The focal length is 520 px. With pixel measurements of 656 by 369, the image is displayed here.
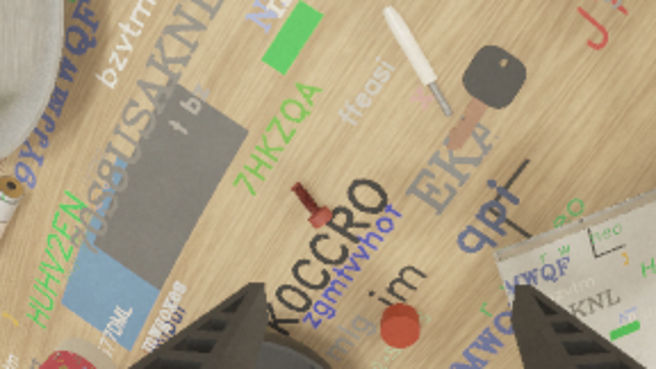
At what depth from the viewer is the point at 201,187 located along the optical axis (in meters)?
0.257

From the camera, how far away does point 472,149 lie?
23.4cm

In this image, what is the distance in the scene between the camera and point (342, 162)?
24.4 centimetres

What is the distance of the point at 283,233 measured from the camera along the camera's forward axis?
0.260m

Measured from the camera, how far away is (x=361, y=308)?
0.881 ft

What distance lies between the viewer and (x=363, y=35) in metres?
0.224
